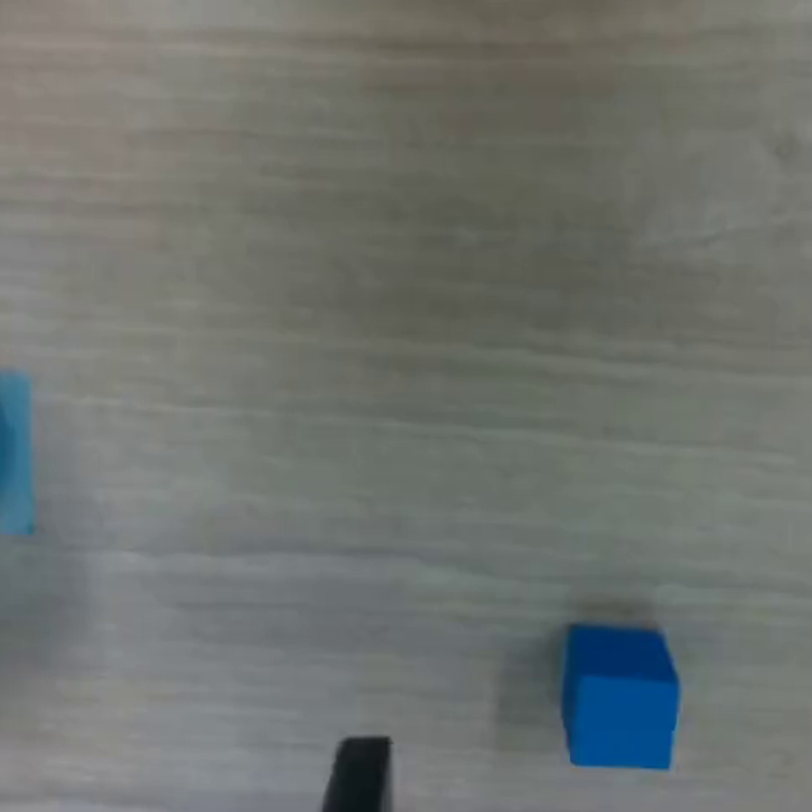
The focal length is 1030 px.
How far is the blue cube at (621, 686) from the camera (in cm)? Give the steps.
Physical size ~ 3.5 cm
Opposite edges: (617, 767), (624, 628)
Apparent size = sqrt((624 - 617)**2 + (767 - 628)**2) = 139 px
Distance = focal length * physical size / apparent size = 1030 * 3.5 / 139 = 25.9 cm
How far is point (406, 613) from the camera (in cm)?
27.8
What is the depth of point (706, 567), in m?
0.27
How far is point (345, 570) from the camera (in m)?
0.27
